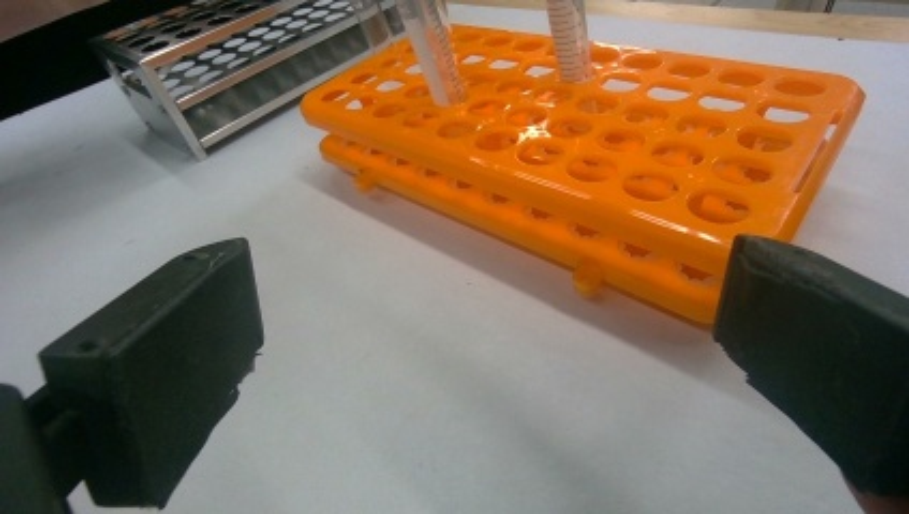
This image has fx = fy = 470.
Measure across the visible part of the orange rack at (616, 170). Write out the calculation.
Actual size ~ 23.1 cm
Edge pixels: (327, 137), (809, 204)
Size in the image = sqrt((809 - 327)**2 + (204 - 137)**2) = 487 px
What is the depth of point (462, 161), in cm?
19.7
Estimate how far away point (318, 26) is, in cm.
37.1
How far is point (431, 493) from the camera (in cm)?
14.8
